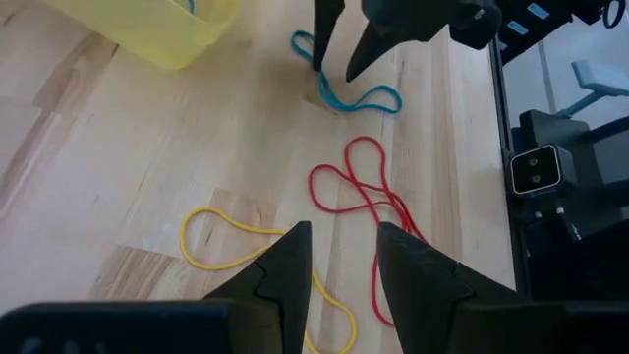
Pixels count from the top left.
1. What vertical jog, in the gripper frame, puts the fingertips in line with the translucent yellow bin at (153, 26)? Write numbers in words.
Eight centimetres up.
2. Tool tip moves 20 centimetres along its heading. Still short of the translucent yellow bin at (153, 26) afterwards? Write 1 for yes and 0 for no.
0
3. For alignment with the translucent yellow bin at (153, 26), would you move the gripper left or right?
Left.
